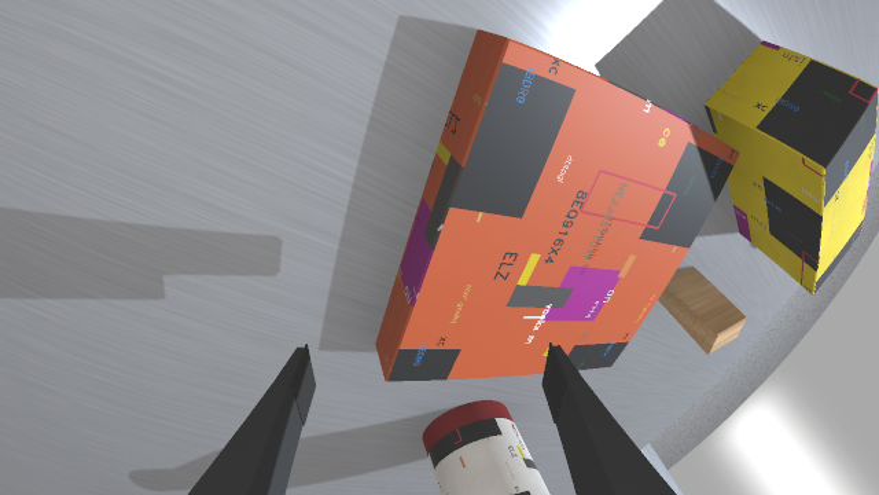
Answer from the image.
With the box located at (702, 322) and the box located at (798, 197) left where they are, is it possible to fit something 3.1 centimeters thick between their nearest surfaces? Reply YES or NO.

YES

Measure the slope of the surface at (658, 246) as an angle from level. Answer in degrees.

Approx. 0°

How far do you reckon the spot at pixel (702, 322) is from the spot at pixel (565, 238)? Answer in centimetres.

Approx. 13.0 centimeters

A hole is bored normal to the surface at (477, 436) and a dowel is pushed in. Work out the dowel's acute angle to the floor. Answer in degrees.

Approx. 0°

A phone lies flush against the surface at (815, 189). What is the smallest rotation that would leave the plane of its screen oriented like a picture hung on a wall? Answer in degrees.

Approx. 1°

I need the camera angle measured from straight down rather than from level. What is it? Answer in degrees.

Approx. 39°

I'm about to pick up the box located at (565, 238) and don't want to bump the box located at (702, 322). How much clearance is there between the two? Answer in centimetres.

Approx. 3.3 centimeters

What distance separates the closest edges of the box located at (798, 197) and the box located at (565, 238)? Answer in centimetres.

Approx. 0.4 centimeters

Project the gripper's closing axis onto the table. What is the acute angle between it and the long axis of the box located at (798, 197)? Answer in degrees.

Approx. 47°

